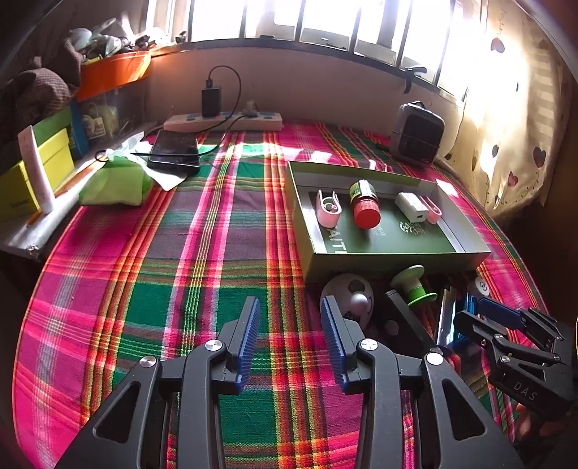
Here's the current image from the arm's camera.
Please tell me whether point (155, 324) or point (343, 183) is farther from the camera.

point (343, 183)

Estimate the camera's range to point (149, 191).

~222 millimeters

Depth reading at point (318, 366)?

~131 millimeters

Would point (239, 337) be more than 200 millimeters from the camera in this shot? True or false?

false

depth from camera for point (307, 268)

~161 millimeters

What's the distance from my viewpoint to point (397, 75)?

~415 millimeters

